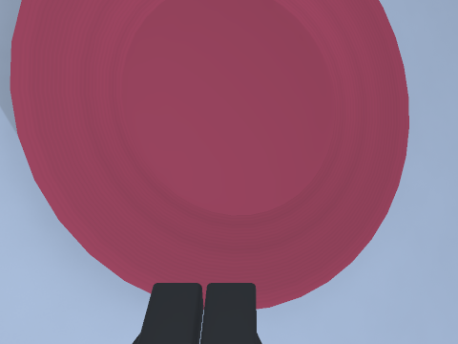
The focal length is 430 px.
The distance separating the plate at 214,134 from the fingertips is 15.7 cm.
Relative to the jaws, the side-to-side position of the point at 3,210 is 10.6 cm left.
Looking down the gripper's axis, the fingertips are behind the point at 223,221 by 12.8 cm.
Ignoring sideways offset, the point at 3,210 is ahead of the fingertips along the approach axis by 9.5 cm.
